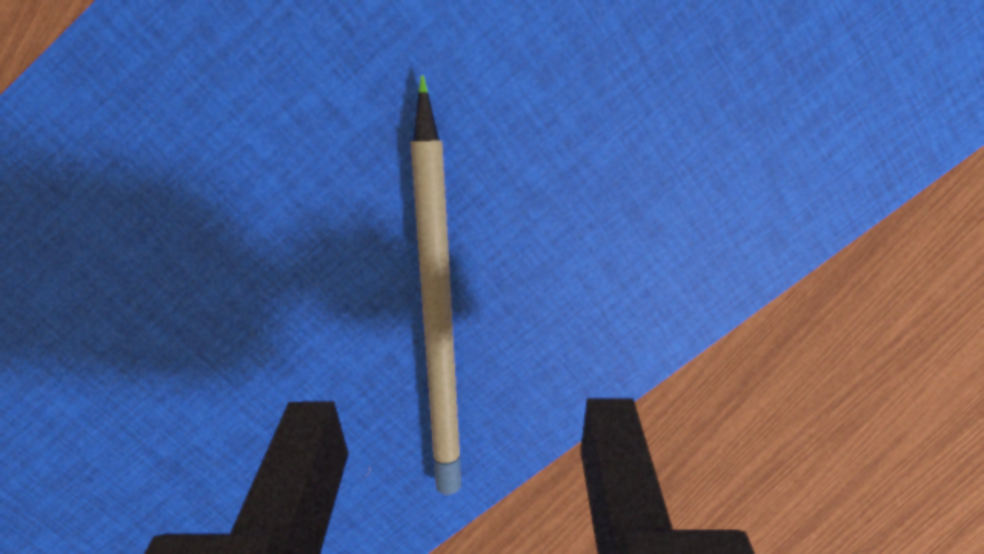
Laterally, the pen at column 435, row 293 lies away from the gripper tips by ten millimetres left.
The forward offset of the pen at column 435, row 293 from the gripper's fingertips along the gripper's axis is forty-three millimetres.
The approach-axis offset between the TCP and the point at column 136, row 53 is sixty-eight millimetres.
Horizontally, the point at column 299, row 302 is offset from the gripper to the left.
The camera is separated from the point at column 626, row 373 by one hundred eighty-two millimetres.
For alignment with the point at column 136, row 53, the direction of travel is left.
